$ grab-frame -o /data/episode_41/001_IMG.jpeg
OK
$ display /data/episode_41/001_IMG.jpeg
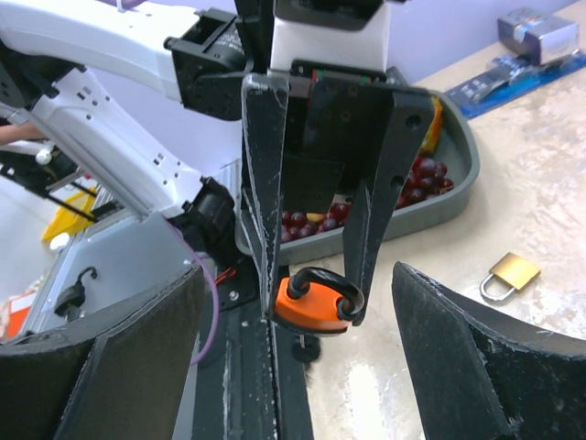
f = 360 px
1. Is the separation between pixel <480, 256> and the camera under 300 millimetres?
No.
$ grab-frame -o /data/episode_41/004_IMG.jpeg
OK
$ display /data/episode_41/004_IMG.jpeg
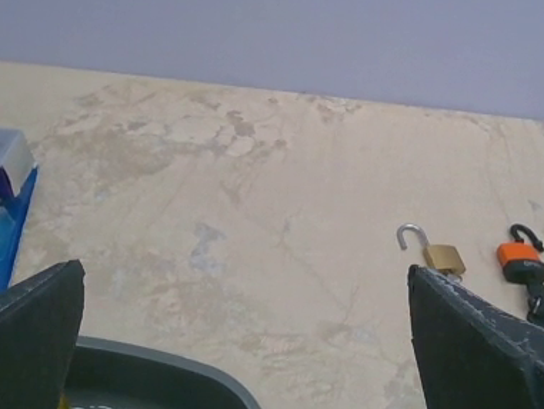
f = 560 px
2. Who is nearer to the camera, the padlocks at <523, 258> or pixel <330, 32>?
padlocks at <523, 258>
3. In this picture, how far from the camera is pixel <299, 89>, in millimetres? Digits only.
741
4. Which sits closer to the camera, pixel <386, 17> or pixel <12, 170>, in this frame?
pixel <12, 170>
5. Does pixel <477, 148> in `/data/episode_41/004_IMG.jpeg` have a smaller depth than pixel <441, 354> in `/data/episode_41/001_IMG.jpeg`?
No.
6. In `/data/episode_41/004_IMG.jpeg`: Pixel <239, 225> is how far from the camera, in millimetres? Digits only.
566
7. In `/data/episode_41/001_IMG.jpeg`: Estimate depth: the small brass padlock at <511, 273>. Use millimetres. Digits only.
373
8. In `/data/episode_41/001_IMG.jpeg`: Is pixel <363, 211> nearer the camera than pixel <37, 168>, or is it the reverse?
pixel <363, 211>
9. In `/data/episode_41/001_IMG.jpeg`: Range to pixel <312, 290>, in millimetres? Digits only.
185
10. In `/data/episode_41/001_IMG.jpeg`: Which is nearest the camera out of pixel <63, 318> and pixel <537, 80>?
pixel <537, 80>
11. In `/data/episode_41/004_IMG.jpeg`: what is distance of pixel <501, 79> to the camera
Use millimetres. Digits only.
767
